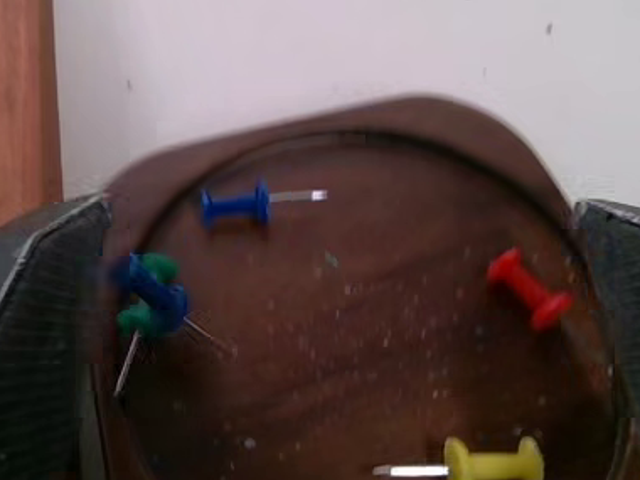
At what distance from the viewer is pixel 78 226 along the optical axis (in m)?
0.088

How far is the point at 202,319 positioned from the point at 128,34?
0.082m

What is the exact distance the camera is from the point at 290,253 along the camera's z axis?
13.7 centimetres

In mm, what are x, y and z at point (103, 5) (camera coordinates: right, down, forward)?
(-58, -63, 168)

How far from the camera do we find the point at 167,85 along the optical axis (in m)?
0.157

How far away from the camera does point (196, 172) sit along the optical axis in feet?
0.457

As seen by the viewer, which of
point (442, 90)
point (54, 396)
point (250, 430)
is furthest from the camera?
point (442, 90)

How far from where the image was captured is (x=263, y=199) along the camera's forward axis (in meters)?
0.139

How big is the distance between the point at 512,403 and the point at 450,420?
0.012 meters

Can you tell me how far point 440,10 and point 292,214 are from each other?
81 millimetres

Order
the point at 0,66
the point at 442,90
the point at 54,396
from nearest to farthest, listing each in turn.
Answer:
the point at 54,396 → the point at 0,66 → the point at 442,90

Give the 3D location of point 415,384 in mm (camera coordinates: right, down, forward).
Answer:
(17, 26, 128)

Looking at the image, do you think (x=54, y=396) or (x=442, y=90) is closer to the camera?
(x=54, y=396)

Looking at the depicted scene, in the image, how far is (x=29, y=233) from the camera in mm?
74

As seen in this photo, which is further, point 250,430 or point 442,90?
point 442,90

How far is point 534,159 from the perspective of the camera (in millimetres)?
161

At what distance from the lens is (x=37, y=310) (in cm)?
7.2

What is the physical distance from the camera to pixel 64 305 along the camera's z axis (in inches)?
3.24

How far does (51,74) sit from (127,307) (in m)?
0.064

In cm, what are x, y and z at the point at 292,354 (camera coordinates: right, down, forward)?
(-0.6, 2.1, 12.7)

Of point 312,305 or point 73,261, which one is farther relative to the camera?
point 312,305

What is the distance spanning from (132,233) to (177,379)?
30mm

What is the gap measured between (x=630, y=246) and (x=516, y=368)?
0.150ft
